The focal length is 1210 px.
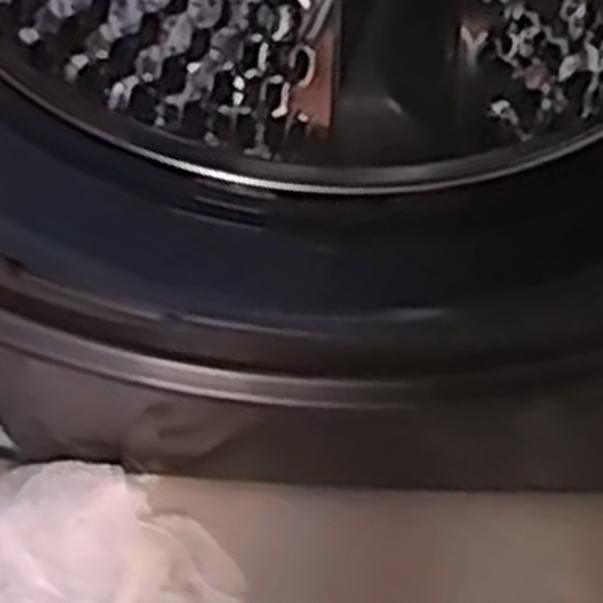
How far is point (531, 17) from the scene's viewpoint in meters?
0.789

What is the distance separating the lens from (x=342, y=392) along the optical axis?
2.256 ft

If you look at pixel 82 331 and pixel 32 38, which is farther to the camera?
pixel 32 38

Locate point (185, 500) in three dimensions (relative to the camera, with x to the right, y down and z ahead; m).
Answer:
(-0.085, 0.146, 0.879)

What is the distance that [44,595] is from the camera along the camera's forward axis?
0.784 metres

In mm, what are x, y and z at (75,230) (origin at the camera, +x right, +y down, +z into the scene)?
(-116, -36, 631)

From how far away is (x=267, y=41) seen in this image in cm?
82.4

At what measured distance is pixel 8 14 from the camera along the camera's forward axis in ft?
2.391

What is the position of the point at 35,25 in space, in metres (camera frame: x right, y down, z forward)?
(-0.159, -0.164, 0.739)

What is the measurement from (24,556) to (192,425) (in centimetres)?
15.2

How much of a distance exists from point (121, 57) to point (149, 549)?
1.098 feet

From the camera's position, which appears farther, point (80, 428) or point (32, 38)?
point (80, 428)

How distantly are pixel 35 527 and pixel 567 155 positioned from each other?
426mm

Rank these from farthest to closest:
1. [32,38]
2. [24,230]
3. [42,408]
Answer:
[42,408], [32,38], [24,230]

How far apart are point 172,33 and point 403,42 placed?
0.492ft

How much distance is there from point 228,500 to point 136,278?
0.941ft

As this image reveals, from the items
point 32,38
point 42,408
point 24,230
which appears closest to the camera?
point 24,230

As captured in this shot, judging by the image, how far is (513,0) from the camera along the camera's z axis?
805 millimetres

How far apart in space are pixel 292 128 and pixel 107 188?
185 mm

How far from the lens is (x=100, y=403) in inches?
33.57

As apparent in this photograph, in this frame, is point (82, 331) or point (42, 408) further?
point (42, 408)

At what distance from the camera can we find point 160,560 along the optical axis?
846 millimetres

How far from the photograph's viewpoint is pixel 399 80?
0.783 meters
